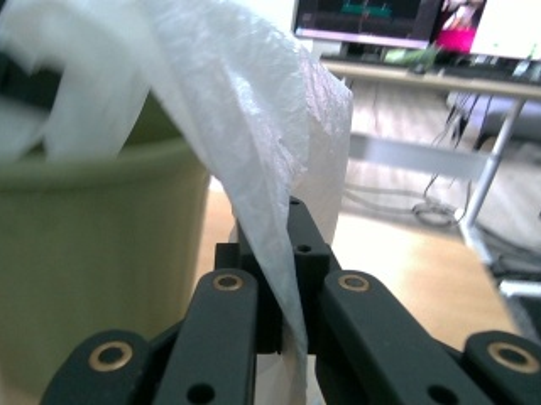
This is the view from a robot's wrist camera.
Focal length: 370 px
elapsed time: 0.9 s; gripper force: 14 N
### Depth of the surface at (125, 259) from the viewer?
~0.205m.

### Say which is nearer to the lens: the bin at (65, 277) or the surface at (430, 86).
The bin at (65, 277).

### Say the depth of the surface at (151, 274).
~0.225m.

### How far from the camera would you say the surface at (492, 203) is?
~2.328m.

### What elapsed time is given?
0.9 s

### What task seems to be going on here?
The gripper seems to be handling a plastic liner at a green bin.

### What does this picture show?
A black gripper holds a thin white plastic bag beside an olive-green container, with a desk, monitors and cables in the background.

